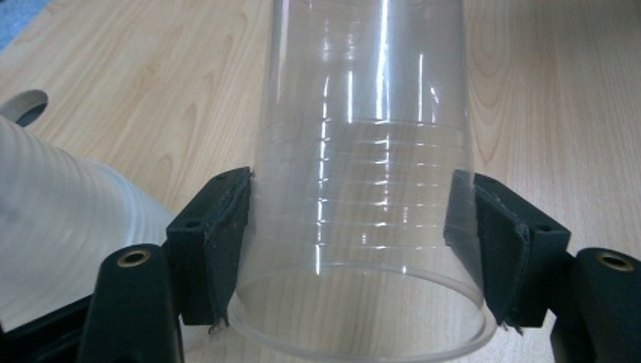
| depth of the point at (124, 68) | 303 mm |
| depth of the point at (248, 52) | 290 mm |
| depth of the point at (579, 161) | 201 mm |
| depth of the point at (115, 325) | 52 mm |
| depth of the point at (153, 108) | 273 mm |
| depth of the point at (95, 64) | 313 mm |
